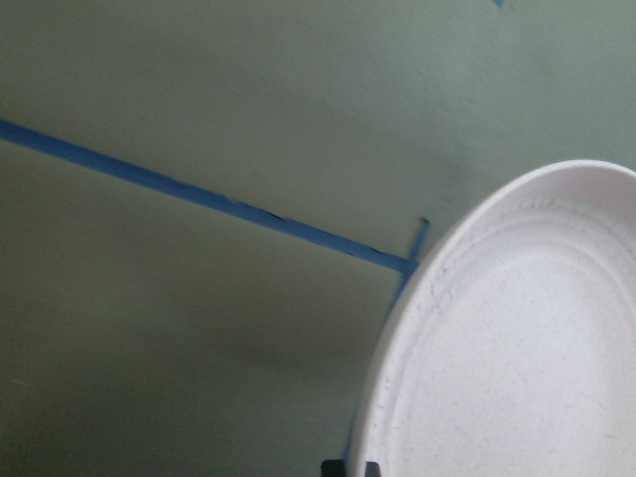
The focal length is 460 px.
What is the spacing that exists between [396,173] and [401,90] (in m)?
0.05

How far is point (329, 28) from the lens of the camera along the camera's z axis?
0.28 metres

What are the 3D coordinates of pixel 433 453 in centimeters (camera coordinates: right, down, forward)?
(4.6, 8.4, 18.3)

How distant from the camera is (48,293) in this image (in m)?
0.24

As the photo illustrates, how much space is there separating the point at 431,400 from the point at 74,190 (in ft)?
0.66

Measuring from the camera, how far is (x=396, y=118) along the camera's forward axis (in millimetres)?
302

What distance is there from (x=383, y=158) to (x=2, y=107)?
21.1cm

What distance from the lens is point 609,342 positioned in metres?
0.23

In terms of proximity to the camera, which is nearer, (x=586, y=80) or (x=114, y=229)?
(x=114, y=229)

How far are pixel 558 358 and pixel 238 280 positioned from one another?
172 mm

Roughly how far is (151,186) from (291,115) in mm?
91

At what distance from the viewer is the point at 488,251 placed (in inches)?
7.74

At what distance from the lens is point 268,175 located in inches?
10.83

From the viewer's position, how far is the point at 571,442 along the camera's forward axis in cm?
21.3

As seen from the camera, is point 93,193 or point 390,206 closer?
point 93,193

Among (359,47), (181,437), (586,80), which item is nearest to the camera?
(181,437)

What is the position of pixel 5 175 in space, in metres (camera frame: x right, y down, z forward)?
(-0.155, -0.033, 0.228)

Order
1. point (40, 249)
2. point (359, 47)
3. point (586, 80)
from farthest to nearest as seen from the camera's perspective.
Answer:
point (586, 80) → point (359, 47) → point (40, 249)

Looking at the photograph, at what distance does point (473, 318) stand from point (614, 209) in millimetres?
86

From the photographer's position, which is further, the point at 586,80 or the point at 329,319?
the point at 586,80

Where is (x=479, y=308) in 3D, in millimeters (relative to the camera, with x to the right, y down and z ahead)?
(69, 29, 198)

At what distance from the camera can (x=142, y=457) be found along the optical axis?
0.842ft

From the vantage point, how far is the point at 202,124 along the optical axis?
26.0 centimetres
